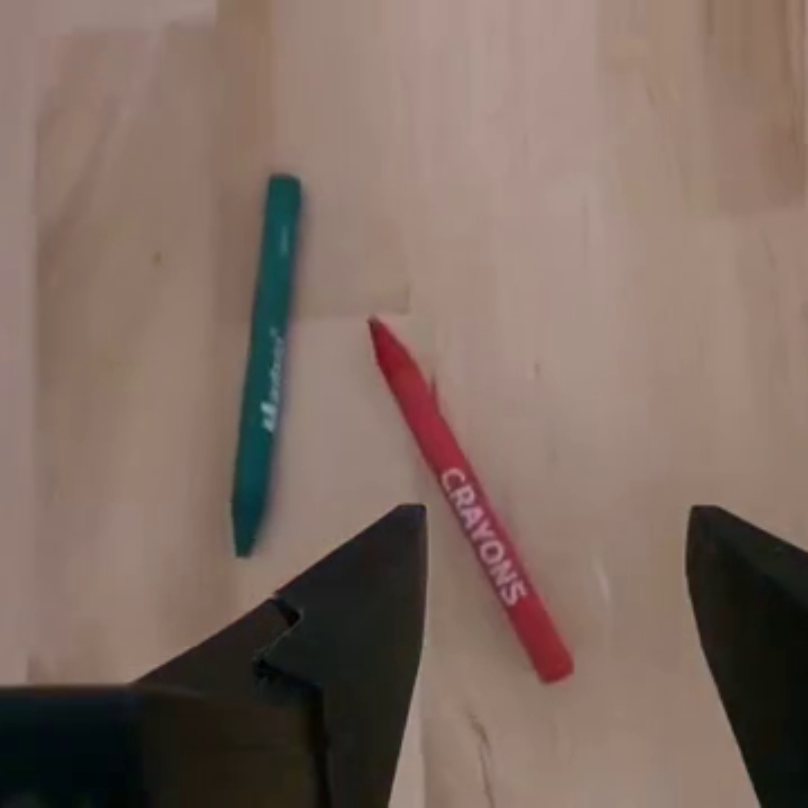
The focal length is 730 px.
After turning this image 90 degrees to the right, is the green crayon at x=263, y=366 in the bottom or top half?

top

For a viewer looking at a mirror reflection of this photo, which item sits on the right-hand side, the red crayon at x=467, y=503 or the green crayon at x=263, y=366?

the green crayon

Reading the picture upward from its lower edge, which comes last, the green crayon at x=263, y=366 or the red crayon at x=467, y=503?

the green crayon

